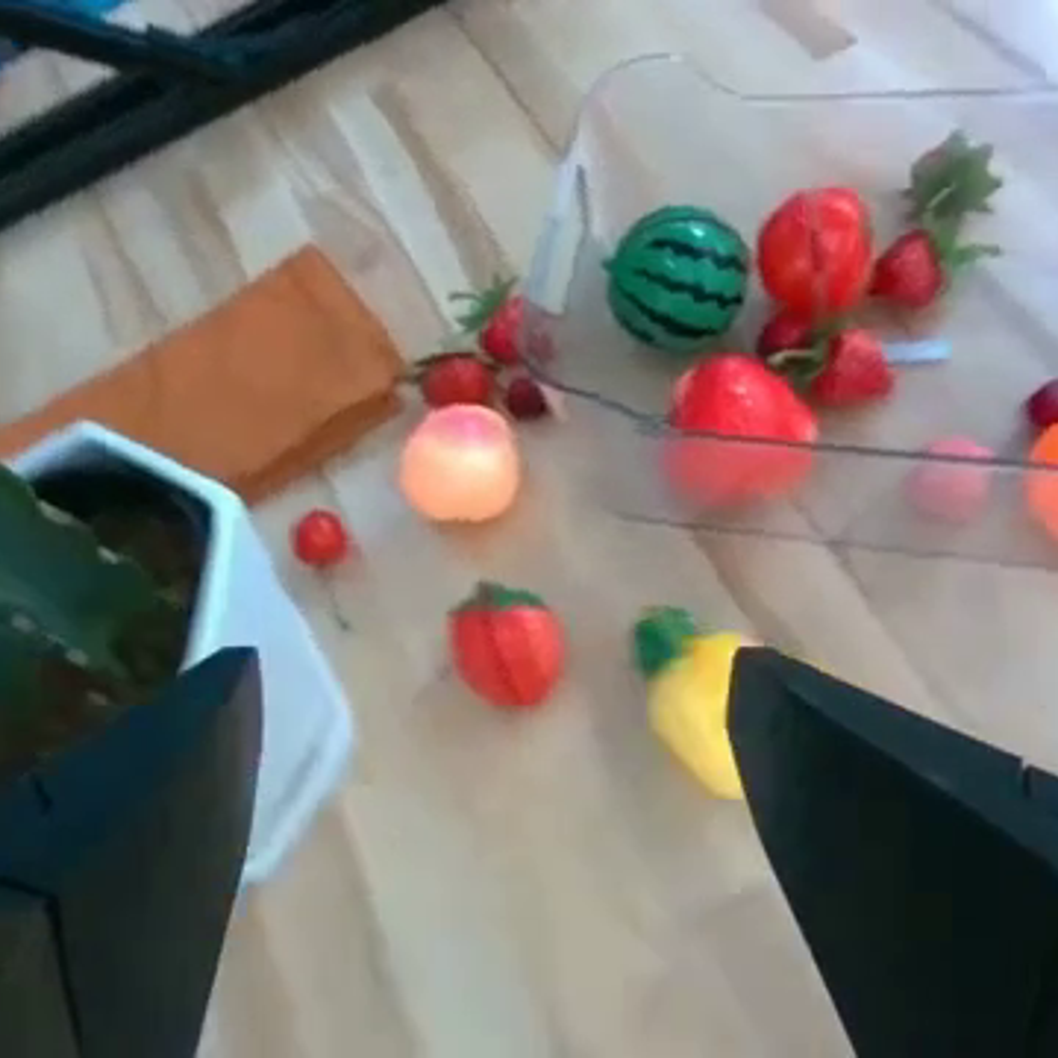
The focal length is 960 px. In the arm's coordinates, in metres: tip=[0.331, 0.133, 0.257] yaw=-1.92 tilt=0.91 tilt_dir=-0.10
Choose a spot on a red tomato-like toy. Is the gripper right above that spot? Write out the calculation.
Red tomato-like toy: at (504, 627)
Spot straight below the gripper: (699, 941)
Error right in the picture ≈ -0.055 m
Error up in the picture ≈ 0.107 m
Picture right, in the arm's axes = (cos(yaw), sin(yaw)) = (cos(-1.92), sin(-1.92)) = (-0.342, -0.940)
Picture up, in the arm's axes = (-sin(yaw), cos(yaw)) = (0.940, -0.342)
Move = error right × picture right + error up × picture up = -0.055 × (-0.342, -0.940) + 0.107 × (0.940, -0.342) = (0.119, 0.015) m
Goal = tip + move = (0.331, 0.133) + (0.119, 0.015) = (0.450, 0.148) m
Distance to move = √(0.119² + 0.015²) = 0.120 m
Lined up (within 0.02 m)? 0.120 ≥ 0.02, so no
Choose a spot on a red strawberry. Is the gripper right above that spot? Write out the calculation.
Red strawberry: at (456, 380)
Spot straight below the gripper: (699, 941)
Error right in the picture ≈ -0.075 m
Error up in the picture ≈ 0.236 m
Picture right, in the arm's axes = (cos(yaw), sin(yaw)) = (cos(-1.92), sin(-1.92)) = (-0.342, -0.940)
Picture up, in the arm's axes = (-sin(yaw), cos(yaw)) = (0.940, -0.342)
Move = error right × picture right + error up × picture up = -0.075 × (-0.342, -0.940) + 0.236 × (0.940, -0.342) = (0.247, -0.010) m
Goal = tip + move = (0.331, 0.133) + (0.247, -0.010) = (0.578, 0.123) m
Distance to move = √(0.247² + (-0.010)²) = 0.247 m
Lined up (within 0.02 m)? 0.247 ≥ 0.02, so no
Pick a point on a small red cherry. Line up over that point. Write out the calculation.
Small red cherry: at (321, 539)
Spot straight below the gripper: (699, 941)
Error right in the picture ≈ -0.140 m
Error up in the picture ≈ 0.167 m
Picture right, in the arm's axes = (cos(yaw), sin(yaw)) = (cos(-1.92), sin(-1.92)) = (-0.342, -0.940)
Picture up, in the arm's axes = (-sin(yaw), cos(yaw)) = (0.940, -0.342)
Move = error right × picture right + error up × picture up = -0.140 × (-0.342, -0.940) + 0.167 × (0.940, -0.342) = (0.205, 0.074) m
Goal = tip + move = (0.331, 0.133) + (0.205, 0.074) = (0.536, 0.207) m
Distance to move = √(0.205² + 0.074²) = 0.218 m
Lined up before the move (within 0.02 m)? 0.218 ≥ 0.02, so no
